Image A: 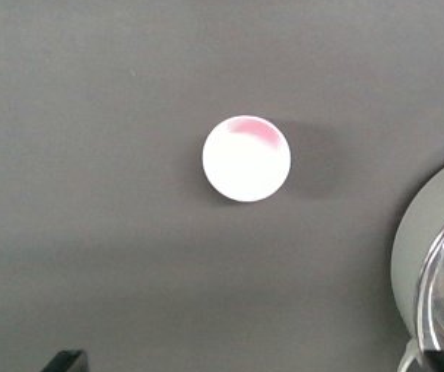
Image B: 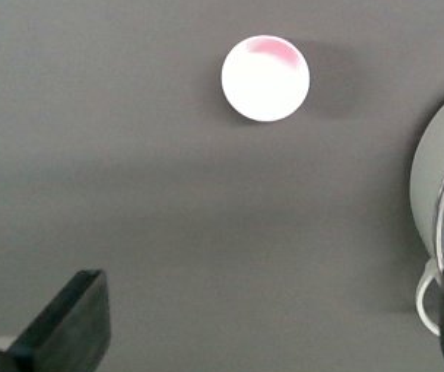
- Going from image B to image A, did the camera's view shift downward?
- no
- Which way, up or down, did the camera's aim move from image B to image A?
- up
